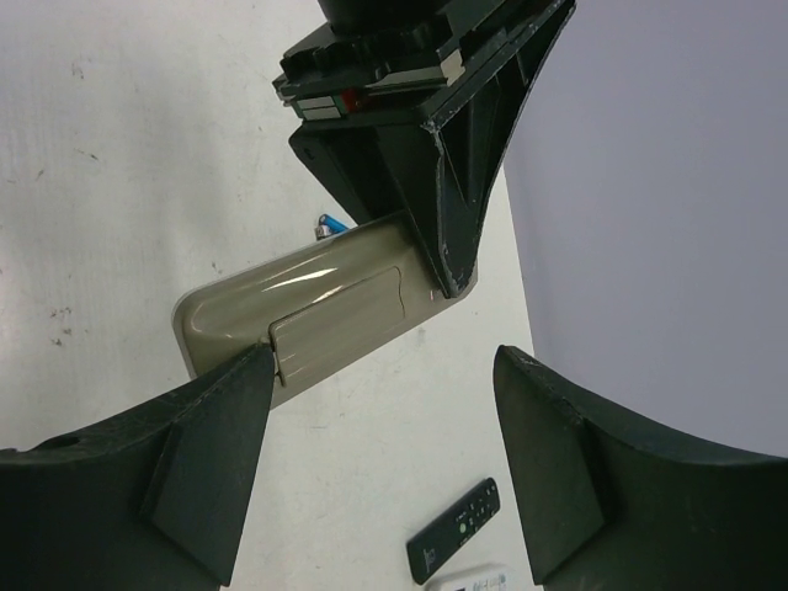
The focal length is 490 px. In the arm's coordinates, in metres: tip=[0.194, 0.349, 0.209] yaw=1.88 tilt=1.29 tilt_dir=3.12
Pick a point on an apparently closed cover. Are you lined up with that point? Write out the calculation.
Apparently closed cover: pixel (339, 323)
Going straight down, the gripper lands at: (330, 361)
Error right in the image: about 0.000 m
Error up in the image: about 0.013 m
Image right, in the arm's axes = (cos(yaw), sin(yaw)) = (cos(1.88), sin(1.88)) = (-0.304, 0.953)
Image up, in the arm's axes = (-sin(yaw), cos(yaw)) = (-0.953, -0.304)
Move = error right * image right + error up * image up = 0.000 * (-0.304, 0.953) + 0.013 * (-0.953, -0.304) = (-0.012, -0.004) m
Goal = tip + move = (0.194, 0.349) + (-0.012, -0.004) = (0.182, 0.345) m
Length of the move = sqrt((-0.012)^2 + (-0.004)^2) = 0.013 m
Lined up (within 0.02 m)? 0.013 < 0.02, so yes
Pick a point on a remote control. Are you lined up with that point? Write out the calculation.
Remote control: pixel (454, 531)
Going straight down, the gripper lands at: (330, 361)
Error right in the image: about 0.324 m
Error up in the image: about -0.118 m
Image right, in the arm's axes = (cos(yaw), sin(yaw)) = (cos(1.88), sin(1.88)) = (-0.304, 0.953)
Image up, in the arm's axes = (-sin(yaw), cos(yaw)) = (-0.953, -0.304)
Move = error right * image right + error up * image up = 0.324 * (-0.304, 0.953) + (-0.118) * (-0.953, -0.304) = (0.014, 0.345) m
Goal = tip + move = (0.194, 0.349) + (0.014, 0.345) = (0.208, 0.694) m
Length of the move = sqrt(0.014^2 + 0.345^2) = 0.345 m
Lined up (within 0.02 m)? 0.345 >= 0.02, so no
